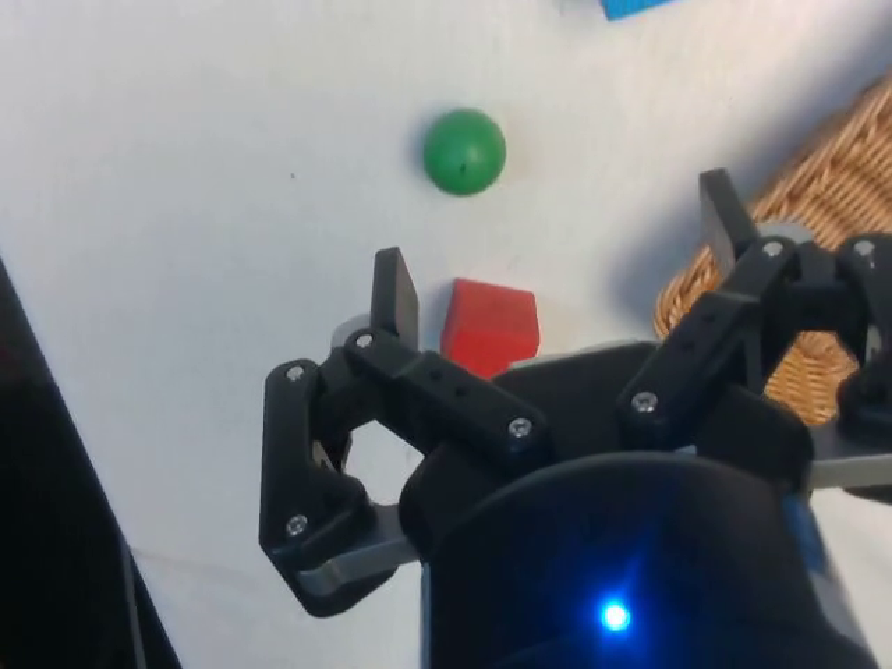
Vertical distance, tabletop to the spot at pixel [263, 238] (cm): 0.0
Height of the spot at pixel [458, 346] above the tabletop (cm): 5.0
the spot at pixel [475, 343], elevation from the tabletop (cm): 5.1
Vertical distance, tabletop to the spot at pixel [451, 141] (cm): 3.5
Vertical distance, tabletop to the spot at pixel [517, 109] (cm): 0.0
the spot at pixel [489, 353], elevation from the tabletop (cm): 5.1
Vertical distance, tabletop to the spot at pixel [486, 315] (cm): 3.4
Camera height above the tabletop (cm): 43.5
